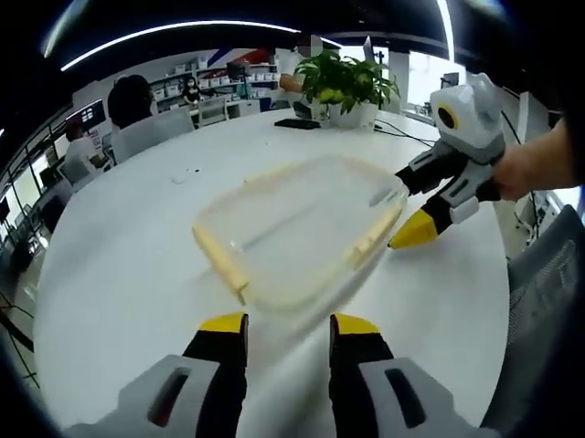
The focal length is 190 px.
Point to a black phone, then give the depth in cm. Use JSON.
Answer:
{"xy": [297, 123], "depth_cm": 64.3}

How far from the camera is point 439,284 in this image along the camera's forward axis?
0.150 meters

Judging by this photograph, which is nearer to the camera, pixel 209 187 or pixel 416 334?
pixel 416 334

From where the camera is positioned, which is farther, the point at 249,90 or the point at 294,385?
the point at 249,90

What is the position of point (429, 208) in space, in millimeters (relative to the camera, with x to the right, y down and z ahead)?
(126, -16, 142)

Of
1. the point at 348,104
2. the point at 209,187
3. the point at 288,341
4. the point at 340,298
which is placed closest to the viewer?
the point at 288,341

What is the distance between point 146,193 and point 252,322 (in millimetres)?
347

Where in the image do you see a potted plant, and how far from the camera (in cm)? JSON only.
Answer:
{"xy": [345, 87], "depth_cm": 50.8}

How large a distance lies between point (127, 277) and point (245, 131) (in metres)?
0.604

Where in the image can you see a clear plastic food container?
(292, 228)

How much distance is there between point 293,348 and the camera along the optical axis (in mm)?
122

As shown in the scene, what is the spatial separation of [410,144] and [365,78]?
0.924 ft

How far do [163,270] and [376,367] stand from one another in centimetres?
21.0

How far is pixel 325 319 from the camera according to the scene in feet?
0.456

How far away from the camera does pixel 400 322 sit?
128 mm

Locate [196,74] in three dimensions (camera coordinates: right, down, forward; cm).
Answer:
(-230.2, -373.9, 324.8)

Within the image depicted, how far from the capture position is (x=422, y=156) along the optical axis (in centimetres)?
18.0

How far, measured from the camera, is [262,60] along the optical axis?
4.056 meters

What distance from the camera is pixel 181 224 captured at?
232 millimetres

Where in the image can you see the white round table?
(119,274)

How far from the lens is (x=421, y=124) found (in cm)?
109.6
